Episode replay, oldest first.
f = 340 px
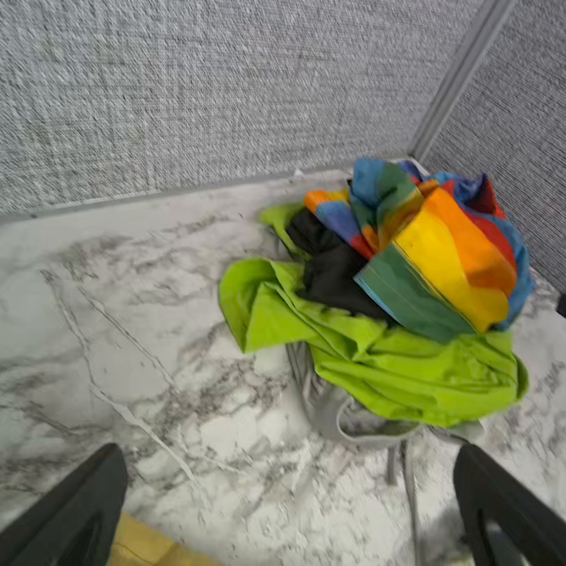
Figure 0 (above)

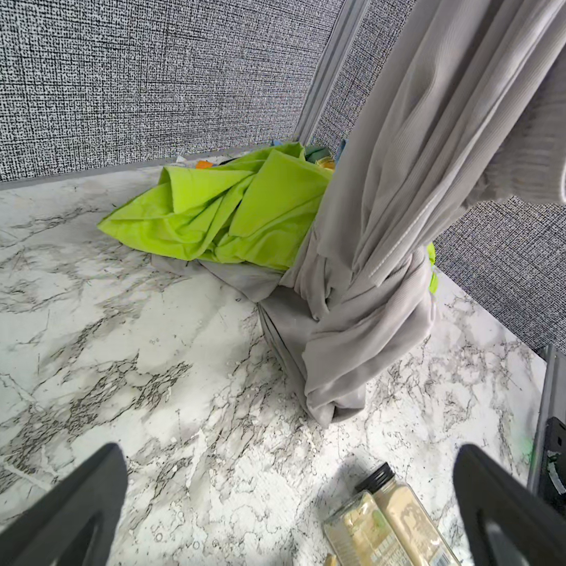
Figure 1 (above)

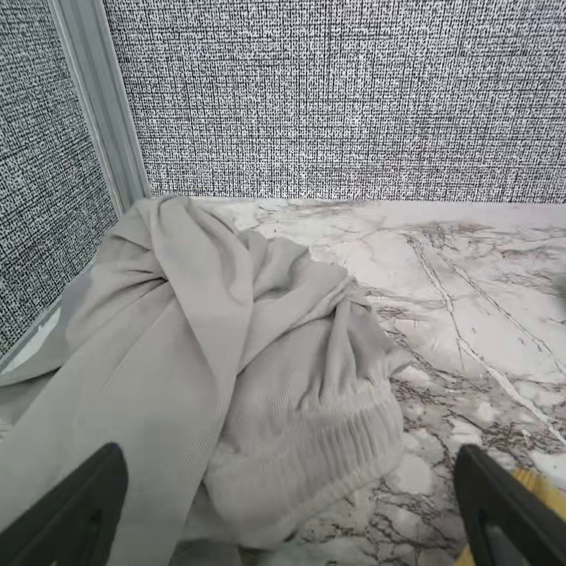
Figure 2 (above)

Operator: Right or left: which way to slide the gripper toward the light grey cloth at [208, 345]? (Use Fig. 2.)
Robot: left
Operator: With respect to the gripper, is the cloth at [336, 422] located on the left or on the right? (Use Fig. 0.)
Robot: right
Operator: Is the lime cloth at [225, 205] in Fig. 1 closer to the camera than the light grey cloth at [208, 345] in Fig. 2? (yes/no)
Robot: No
